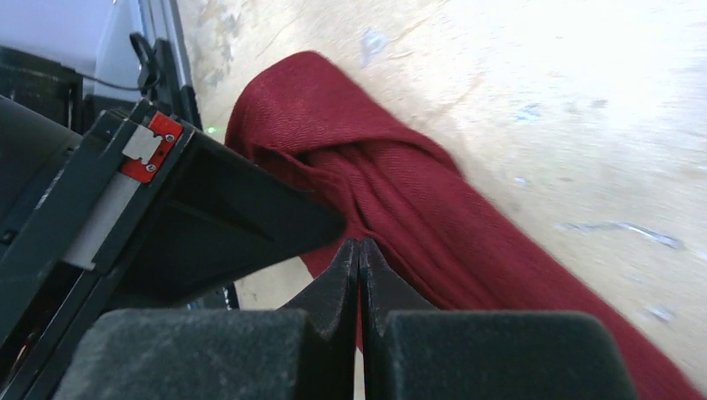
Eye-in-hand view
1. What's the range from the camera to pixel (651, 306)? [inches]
3.9in
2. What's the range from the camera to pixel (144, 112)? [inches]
4.2in
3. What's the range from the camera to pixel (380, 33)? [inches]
6.8in
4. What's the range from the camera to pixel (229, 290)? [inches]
10.8in
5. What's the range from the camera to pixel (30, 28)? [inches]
20.3in
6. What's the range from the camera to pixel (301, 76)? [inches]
7.2in
